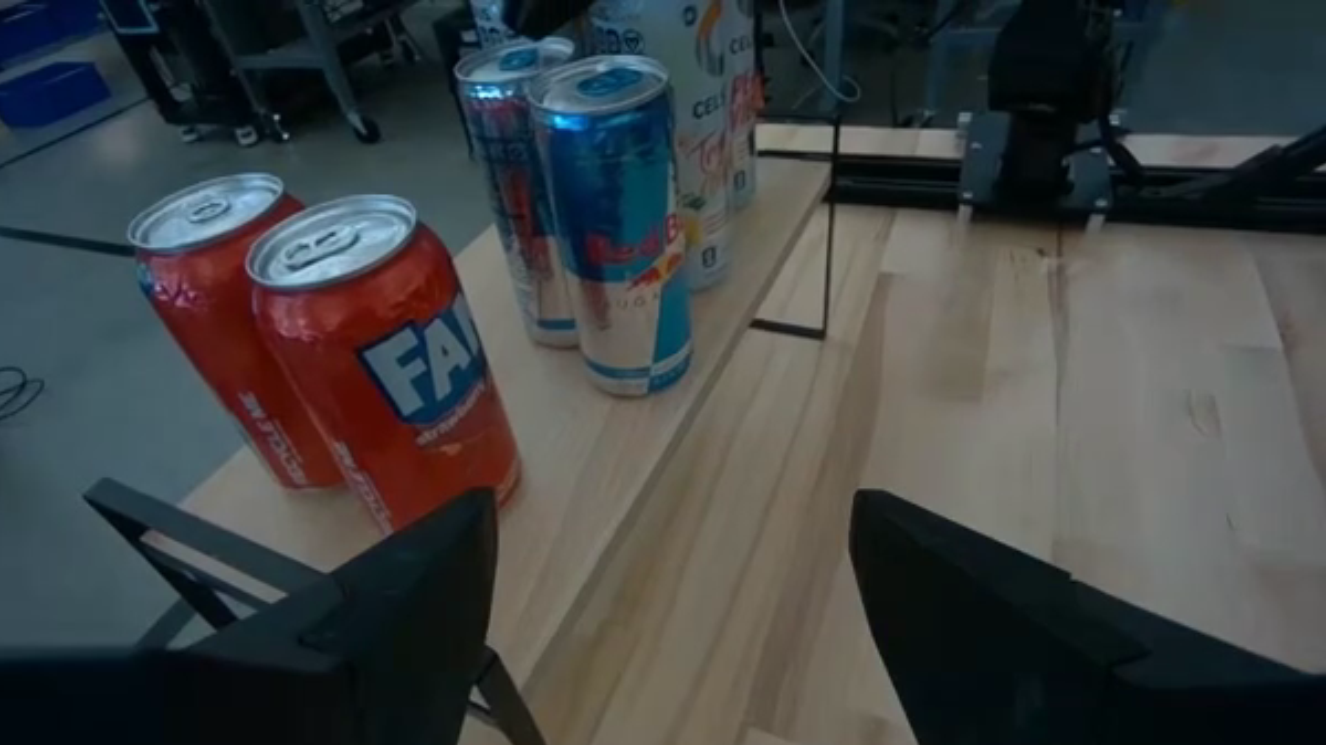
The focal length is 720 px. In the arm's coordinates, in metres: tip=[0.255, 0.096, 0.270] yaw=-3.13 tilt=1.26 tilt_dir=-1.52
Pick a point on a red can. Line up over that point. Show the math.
Red can: pixel (193, 233)
Spot straight below the gripper: below the picture
Offset right in the picture ≈ -0.156 m
Offset up in the picture ≈ 0.148 m
Picture right, in the arm's axes = (cos(yaw), sin(yaw)) = (cos(-3.13), sin(-3.13)) = (-1.000, -0.012)
Picture up, in the arm's axes = (-sin(yaw), cos(yaw)) = (0.012, -1.000)
Move = offset right · picture right + offset up · picture up = -0.156 · (-1.000, -0.012) + 0.148 · (0.012, -1.000) = (0.158, -0.146) m
Target = tip + move = (0.255, 0.096) + (0.158, -0.146) = (0.413, -0.050) m
Length of the move = √(0.158² + (-0.146)²) = 0.215 m
Lined up before moving (within 0.02 m)? 0.215 ≥ 0.02, so no
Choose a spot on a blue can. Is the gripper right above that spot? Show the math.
Blue can: pixel (602, 100)
Spot straight below the gripper: below the picture
Offset right in the picture ≈ -0.017 m
Offset up in the picture ≈ 0.183 m
Picture right, in the arm's axes = (cos(yaw), sin(yaw)) = (cos(-3.13), sin(-3.13)) = (-1.000, -0.012)
Picture up, in the arm's axes = (-sin(yaw), cos(yaw)) = (0.012, -1.000)
Move = offset right · picture right + offset up · picture up = -0.017 · (-1.000, -0.012) + 0.183 · (0.012, -1.000) = (0.019, -0.183) m
Target = tip + move = (0.255, 0.096) + (0.019, -0.183) = (0.274, -0.087) m
Length of the move = √(0.019² + (-0.183)²) = 0.184 m
Lined up (within 0.02 m)? 0.184 ≥ 0.02, so no
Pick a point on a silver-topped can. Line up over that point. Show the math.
Silver-topped can: pixel (498, 69)
Spot straight below the gripper: below the picture
Offset right in the picture ≈ -0.060 m
Offset up in the picture ≈ 0.237 m
Picture right, in the arm's axes = (cos(yaw), sin(yaw)) = (cos(-3.13), sin(-3.13)) = (-1.000, -0.012)
Picture up, in the arm's axes = (-sin(yaw), cos(yaw)) = (0.012, -1.000)
Move = offset right · picture right + offset up · picture up = -0.060 · (-1.000, -0.012) + 0.237 · (0.012, -1.000) = (0.063, -0.236) m
Target = tip + move = (0.255, 0.096) + (0.063, -0.236) = (0.318, -0.140) m
Length of the move = √(0.063² + (-0.236)²) = 0.244 m
Lined up before moving (within 0.02 m)? 0.244 ≥ 0.02, so no
